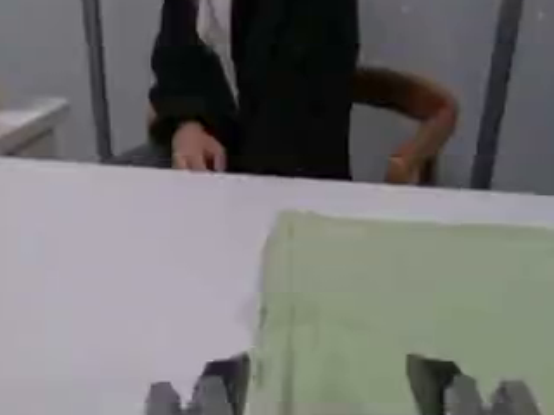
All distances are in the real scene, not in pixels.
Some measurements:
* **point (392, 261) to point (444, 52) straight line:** 57 inches
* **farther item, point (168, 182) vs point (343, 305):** Point (168, 182)
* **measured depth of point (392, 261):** 17 inches
